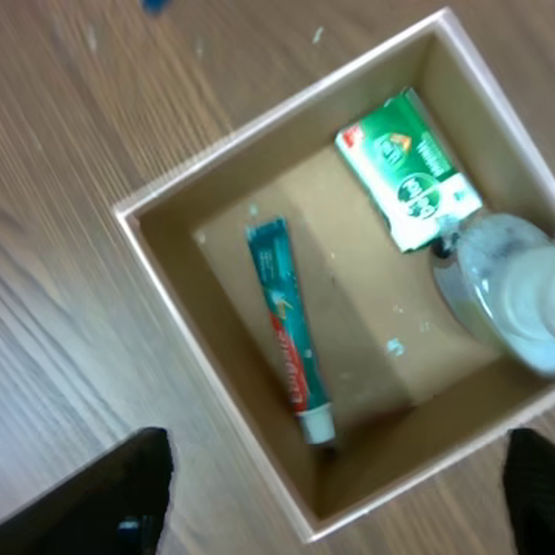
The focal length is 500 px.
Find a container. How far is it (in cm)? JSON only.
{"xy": [429, 390], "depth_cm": 33.6}
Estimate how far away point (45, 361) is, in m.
0.35
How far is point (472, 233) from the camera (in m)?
0.24
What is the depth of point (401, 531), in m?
0.34
